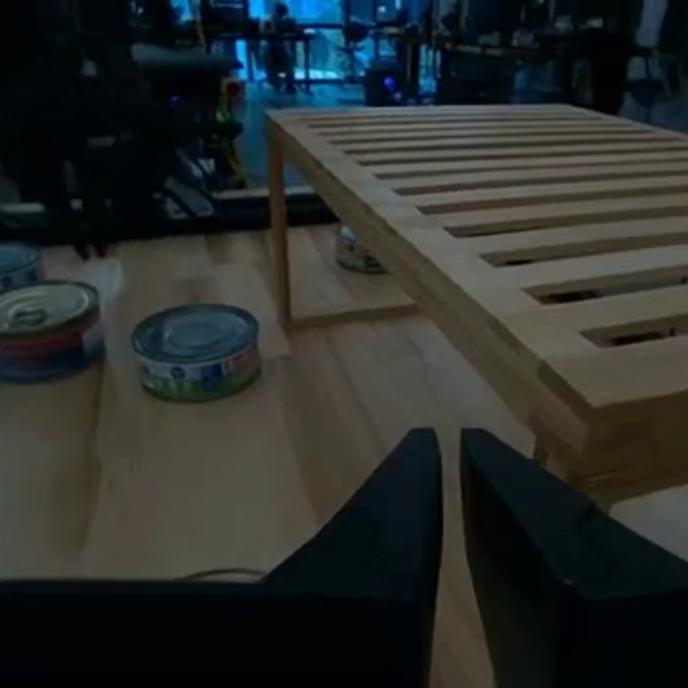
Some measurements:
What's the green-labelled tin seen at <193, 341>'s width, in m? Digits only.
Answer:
0.080
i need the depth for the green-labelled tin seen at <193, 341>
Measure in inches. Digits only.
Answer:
16.6
